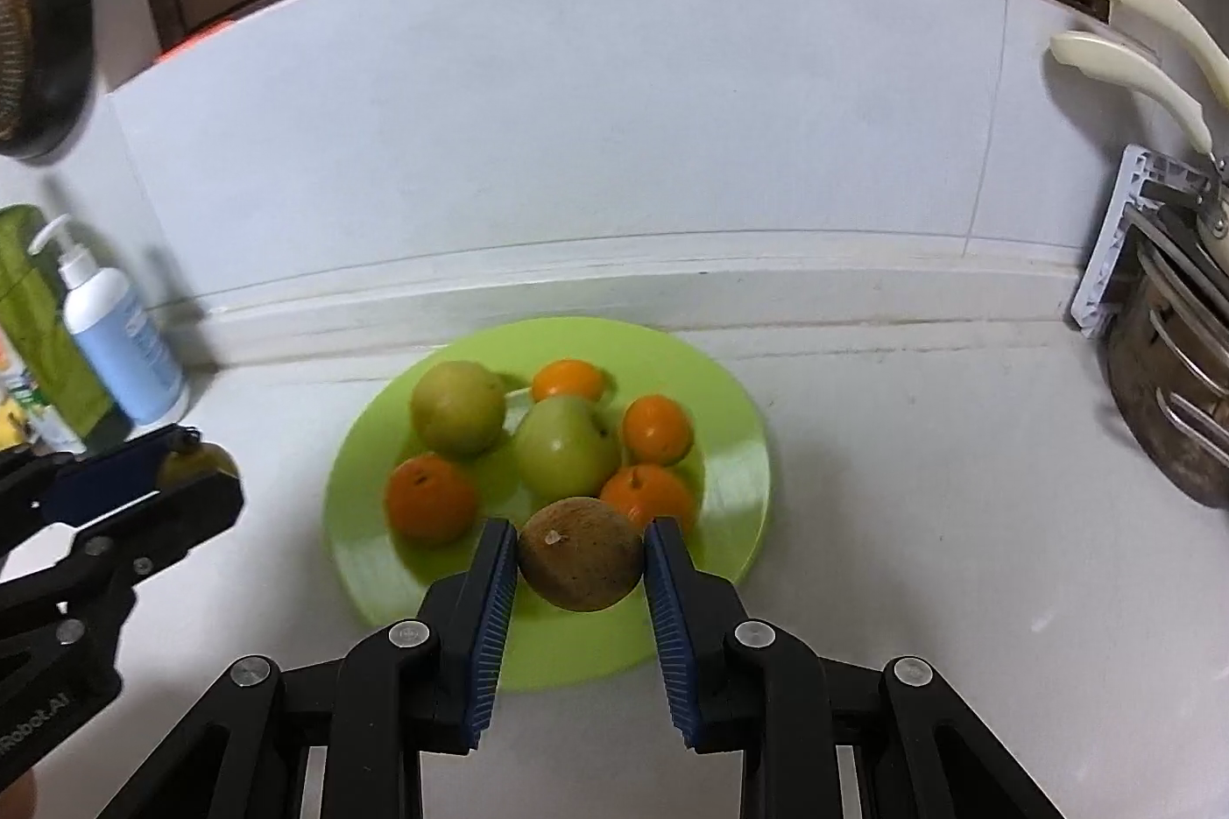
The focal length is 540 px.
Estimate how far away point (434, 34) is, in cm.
23.6
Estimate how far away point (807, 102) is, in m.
0.25
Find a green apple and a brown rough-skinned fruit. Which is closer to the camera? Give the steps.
Green apple: at (564, 442), depth: about 23.0 cm
Brown rough-skinned fruit: at (579, 553), depth: about 11.1 cm
Comparison: 11.1 < 23.0
Answer: brown rough-skinned fruit
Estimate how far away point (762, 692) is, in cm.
6.7
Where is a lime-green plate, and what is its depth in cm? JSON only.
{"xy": [554, 648], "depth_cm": 19.5}
